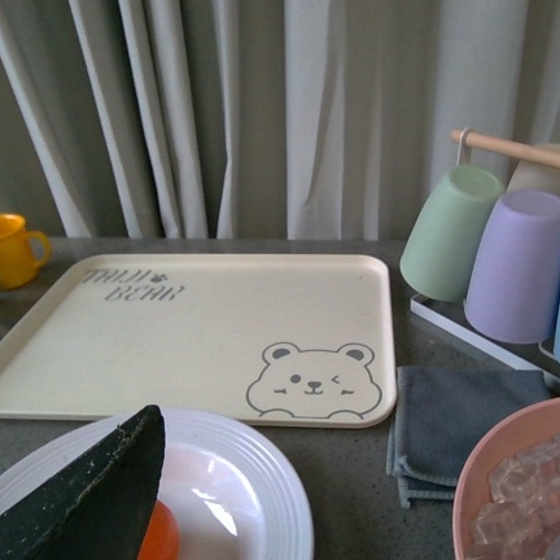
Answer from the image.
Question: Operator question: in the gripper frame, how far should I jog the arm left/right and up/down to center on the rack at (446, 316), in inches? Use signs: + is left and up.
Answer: (-4.0, -7.8)

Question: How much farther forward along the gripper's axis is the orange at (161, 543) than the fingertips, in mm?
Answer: 106

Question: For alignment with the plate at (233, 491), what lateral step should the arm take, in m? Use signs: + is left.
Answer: +0.076

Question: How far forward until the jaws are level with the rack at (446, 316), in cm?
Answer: 37.0

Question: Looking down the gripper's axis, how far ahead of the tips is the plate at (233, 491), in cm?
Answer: 15.8

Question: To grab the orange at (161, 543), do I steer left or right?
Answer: left

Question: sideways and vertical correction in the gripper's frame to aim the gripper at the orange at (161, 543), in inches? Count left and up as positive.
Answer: (+4.2, -7.4)

